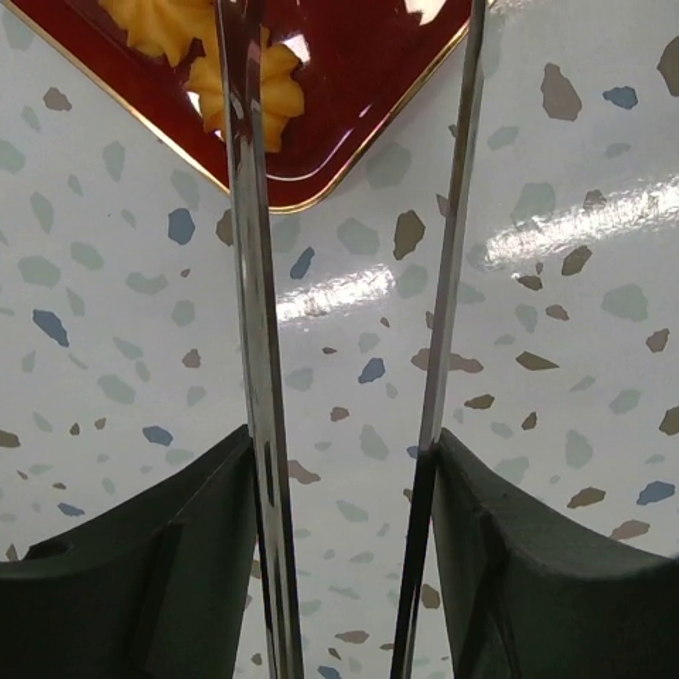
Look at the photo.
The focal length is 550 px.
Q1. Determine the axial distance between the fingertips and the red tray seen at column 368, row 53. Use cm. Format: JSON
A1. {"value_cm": 12.3}

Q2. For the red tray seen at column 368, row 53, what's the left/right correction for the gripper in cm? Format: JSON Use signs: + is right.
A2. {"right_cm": 0.7}

